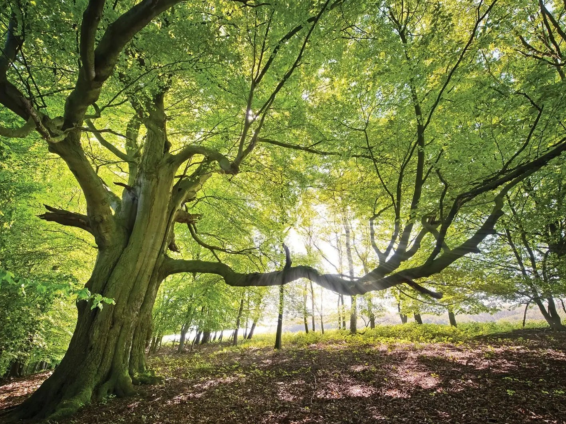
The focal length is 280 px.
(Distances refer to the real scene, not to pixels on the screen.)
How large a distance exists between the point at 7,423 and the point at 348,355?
27.0 ft

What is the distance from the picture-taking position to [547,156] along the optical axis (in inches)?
139

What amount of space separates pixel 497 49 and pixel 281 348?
46.7 feet

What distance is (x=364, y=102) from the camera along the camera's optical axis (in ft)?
17.0

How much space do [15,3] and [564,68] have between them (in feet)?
26.6

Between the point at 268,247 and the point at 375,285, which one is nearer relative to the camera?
the point at 375,285

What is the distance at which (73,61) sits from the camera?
4.23 meters

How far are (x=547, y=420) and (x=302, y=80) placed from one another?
6.67m

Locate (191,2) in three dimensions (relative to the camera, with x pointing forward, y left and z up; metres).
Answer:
(5.21, 1.68, 3.84)

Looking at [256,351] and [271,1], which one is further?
[256,351]

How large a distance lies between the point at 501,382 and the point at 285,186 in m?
6.07

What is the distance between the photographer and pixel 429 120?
4224 millimetres

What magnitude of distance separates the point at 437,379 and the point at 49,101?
10.3 meters

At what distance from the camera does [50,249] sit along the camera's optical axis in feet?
27.1

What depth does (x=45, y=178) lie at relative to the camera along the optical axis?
329 inches

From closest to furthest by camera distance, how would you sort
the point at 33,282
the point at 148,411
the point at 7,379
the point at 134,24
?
the point at 33,282
the point at 134,24
the point at 148,411
the point at 7,379

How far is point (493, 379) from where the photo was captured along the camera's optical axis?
5204mm

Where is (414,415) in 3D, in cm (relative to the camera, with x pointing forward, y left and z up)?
(405, -192, -298)

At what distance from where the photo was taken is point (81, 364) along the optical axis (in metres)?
5.11

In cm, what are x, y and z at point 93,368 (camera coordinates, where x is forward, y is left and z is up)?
(515, 351, -291)

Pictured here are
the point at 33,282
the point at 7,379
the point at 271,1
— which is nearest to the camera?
the point at 33,282

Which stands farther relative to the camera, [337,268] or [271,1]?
[337,268]

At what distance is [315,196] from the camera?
29.9 ft
